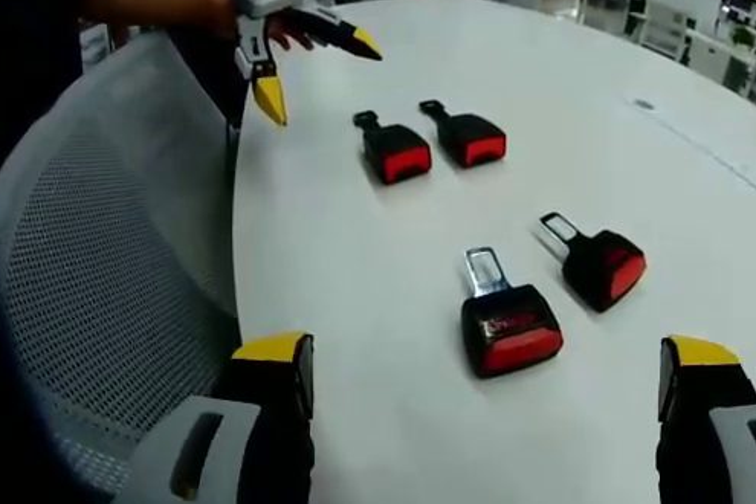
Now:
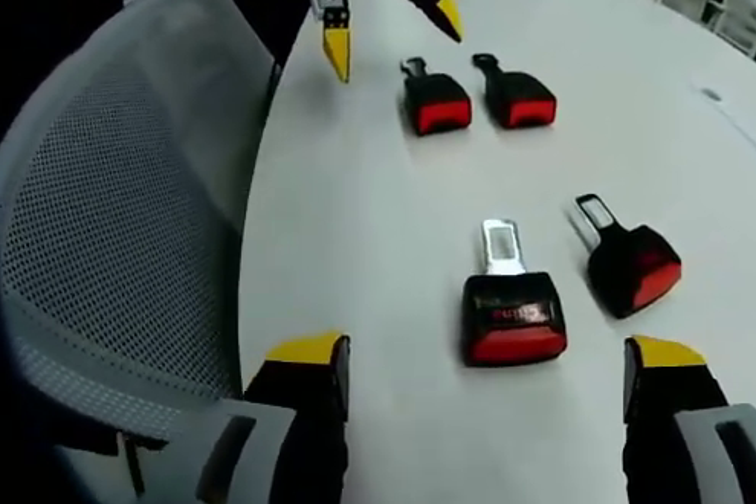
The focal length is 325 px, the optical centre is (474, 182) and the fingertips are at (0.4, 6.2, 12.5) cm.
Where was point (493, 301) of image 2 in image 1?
[492, 316]
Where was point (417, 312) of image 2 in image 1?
[421, 339]
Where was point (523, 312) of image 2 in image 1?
[520, 320]
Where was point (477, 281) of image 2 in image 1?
[473, 303]
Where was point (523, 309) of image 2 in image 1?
[520, 318]
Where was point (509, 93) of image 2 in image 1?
[461, 135]
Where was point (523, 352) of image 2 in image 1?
[526, 355]
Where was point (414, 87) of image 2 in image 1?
[373, 140]
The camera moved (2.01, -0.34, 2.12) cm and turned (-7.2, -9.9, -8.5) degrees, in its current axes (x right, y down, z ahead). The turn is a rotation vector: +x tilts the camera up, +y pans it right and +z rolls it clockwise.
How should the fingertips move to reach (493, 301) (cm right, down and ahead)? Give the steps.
In image 1: (492, 316)
Lens distortion: small
Corrected for the turn = (492, 316) rotated by (7.2, 9.9, 8.5) degrees = (530, 278)
Shift in x = 530 - 493 = 37 px
Pixels from centre = 530 - 474 = 56 px
Depth = (focal length * move right - pixels from centre * move ahead) / shift = (325 * 2.01 - 56 * 2.12) / 37 = (653.25 - 118.72) / 37 = 534.53 / 37 = 14.4 cm
Right of the camera ~ 0.9 cm
Down from the camera ~ 5.6 cm
Offset = (right, down, depth) - fingertips = (0.9, 5.6, 14.4) - (0.4, 6.2, 12.5) = (0.5, -0.6, 1.9) cm
Between the fingers? no
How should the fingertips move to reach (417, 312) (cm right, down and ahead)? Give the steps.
In image 1: (421, 339)
Lens distortion: too large to triangulate
Depth ~ 17.1 cm
Right of the camera ~ -3.2 cm
Down from the camera ~ 7.3 cm
Offset = (right, down, depth) - fingertips = (-3.2, 7.3, 17.1) - (0.4, 6.2, 12.5) = (-3.6, 1.1, 4.6) cm
Between the fingers? no
